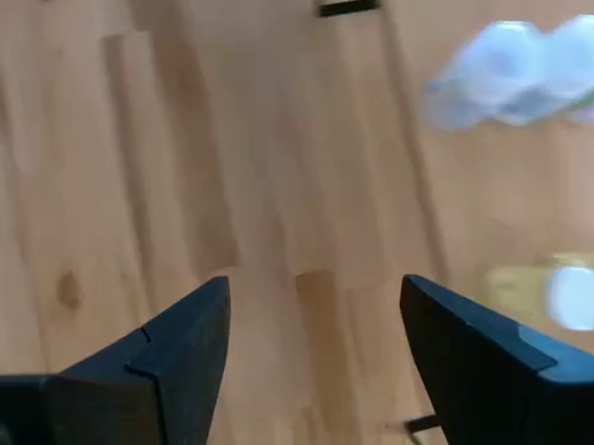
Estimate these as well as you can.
### Teleop check — nudging the hand 490 millimeters forward, would it still be short of the white cap at 579,302? Yes or no?
no

### So is the white cap at 579,302 left of the fingers, or right of them?
right

### In the wrist cam, what up/down offset separates the end effector's pointing axis from the white cap at 579,302?
down 143 millimeters

